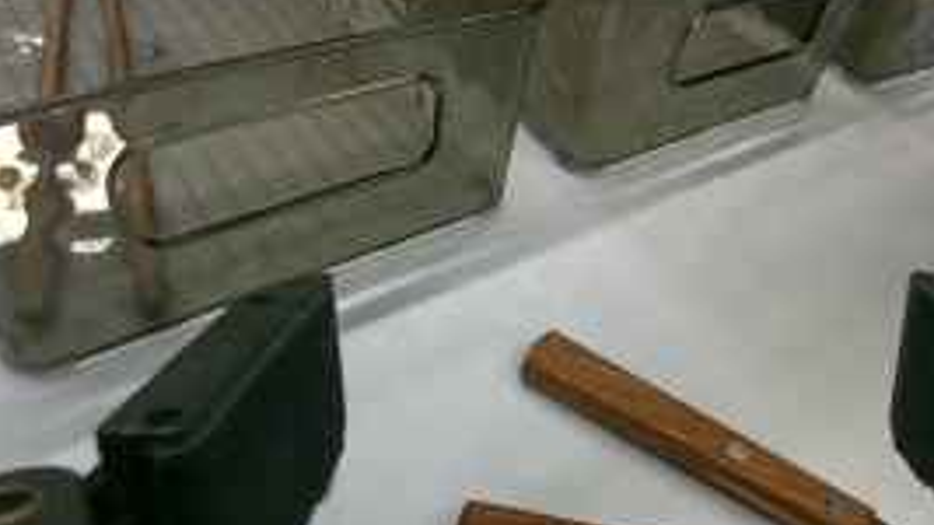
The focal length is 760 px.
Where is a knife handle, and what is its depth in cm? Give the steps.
Pixel: (568, 372)
Edge pixels: (686, 471), (713, 422)
Span in pixels = √((713 − 686)² + (471 − 422)²) = 56 px
True span ≈ 1.5 cm
Depth = focal length × true span / span in pixels = 760 × 1.5 / 56 = 20.4 cm
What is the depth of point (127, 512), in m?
0.063
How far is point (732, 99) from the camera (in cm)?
31.3
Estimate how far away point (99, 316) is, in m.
0.186
